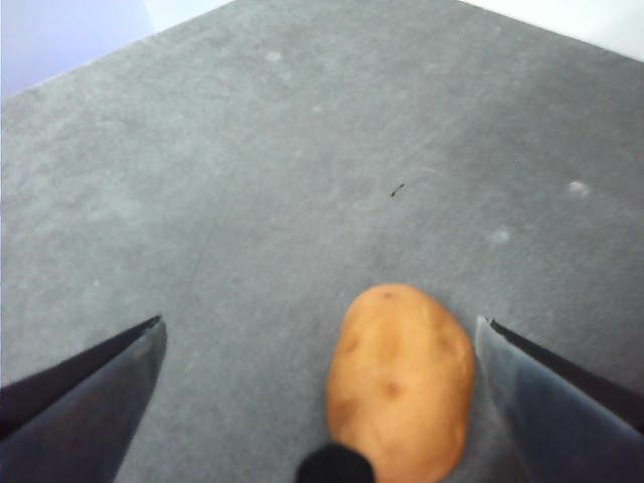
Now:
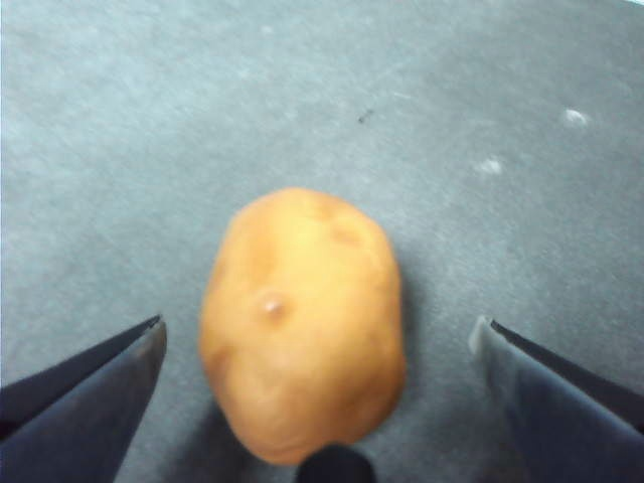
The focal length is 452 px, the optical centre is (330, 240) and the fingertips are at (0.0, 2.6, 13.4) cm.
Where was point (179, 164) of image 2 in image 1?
[251, 236]
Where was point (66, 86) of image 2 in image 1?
[163, 168]
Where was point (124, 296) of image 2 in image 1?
[216, 344]
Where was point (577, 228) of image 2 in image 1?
[569, 293]
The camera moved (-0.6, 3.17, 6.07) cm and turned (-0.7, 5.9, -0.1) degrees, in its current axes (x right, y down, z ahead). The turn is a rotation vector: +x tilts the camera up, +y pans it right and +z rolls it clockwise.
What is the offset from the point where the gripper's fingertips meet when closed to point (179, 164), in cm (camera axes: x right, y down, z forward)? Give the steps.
Match in image 1: (251, 236)
Lens distortion: small
Without the rotation = (251, 236) rotated by (0.7, -5.9, 0.1) degrees = (202, 230)
Disparity in y = 230 - 164 = 66 px
Pixels from centre = 230 - 240 = -10 px
Depth = (focal length * move down - pixels from centre * move ahead) / disparity = (452 * 3.17 - (-10) * 6.07) / 66 = (1432.84 - (-60.7)) / 66 = 1493.54 / 66 = 22.6 cm
Right of the camera = (x - centre x) * depth / focal length = (179 - 330) * 22.6 / 452 = -7.6 cm
Down from the camera = (y - centre y) * depth / focal length = (164 - 240) * 22.6 / 452 = -3.8 cm
From the fingertips = (right, down, depth) - fingertips = (-7.6, -3.8, 22.6) - (0.0, 2.6, 13.4) = (-7.6, -6.4, 9.2) cm
Between the fingers? no
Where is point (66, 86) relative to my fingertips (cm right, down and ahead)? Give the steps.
Match in image 1: (163, 168)
Lens distortion: small
Without the rotation = (163, 168) rotated by (0.7, -5.9, 0.1) degrees = (108, 159)
Disparity in y = 159 - 86 = 73 px
Pixels from centre = 159 - 240 = -81 px
Depth = (focal length * move down - pixels from centre * move ahead) / disparity = (452 * 3.17 - (-81) * 6.07) / 73 = (1432.84 - (-491.67)) / 73 = 1924.51 / 73 = 26.4 cm
Right of the camera ~ -15.3 cm
Down from the camera ~ -8.9 cm
From the fingertips = (right, down, depth) - fingertips = (-15.3, -8.9, 26.4) - (0.0, 2.6, 13.4) = (-15.3, -11.5, 13.0) cm
Between the fingers? no
